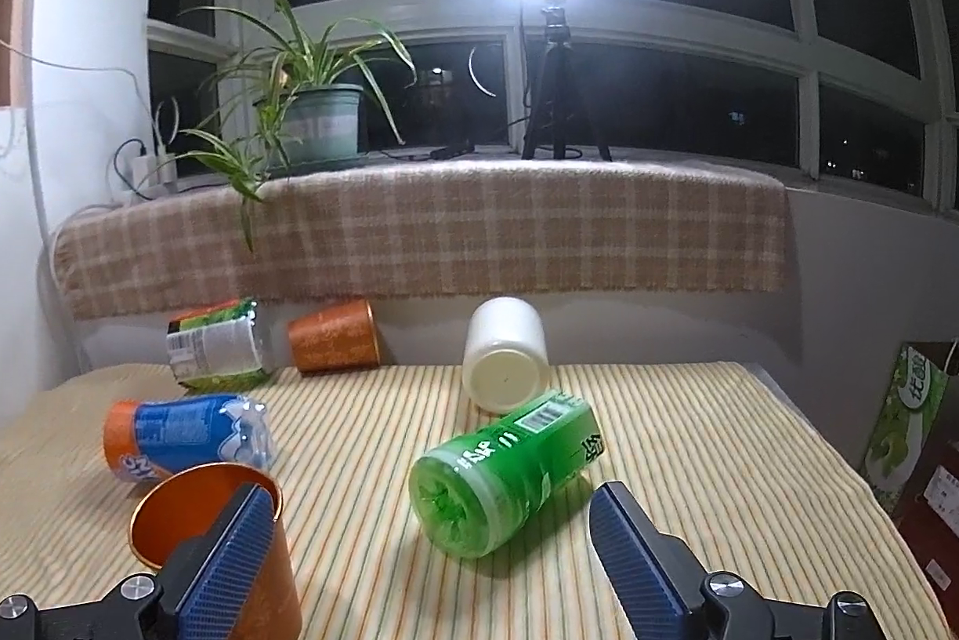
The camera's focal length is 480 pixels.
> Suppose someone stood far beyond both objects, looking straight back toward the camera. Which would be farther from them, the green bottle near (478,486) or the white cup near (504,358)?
the green bottle
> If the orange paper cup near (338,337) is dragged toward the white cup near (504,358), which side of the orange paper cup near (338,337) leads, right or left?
right
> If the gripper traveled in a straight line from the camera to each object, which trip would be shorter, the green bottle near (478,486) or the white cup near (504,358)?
the green bottle
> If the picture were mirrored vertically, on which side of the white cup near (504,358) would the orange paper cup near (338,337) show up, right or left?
left
